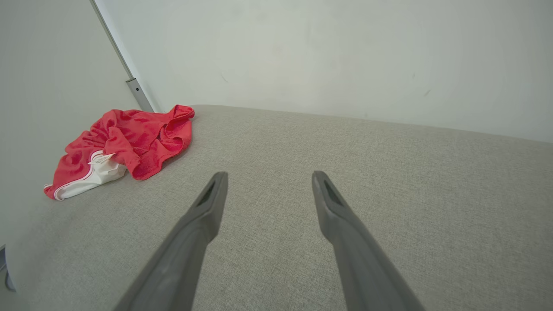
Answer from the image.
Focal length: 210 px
Input: The garment at 125,143 — how long is it?
Output: 250 mm.
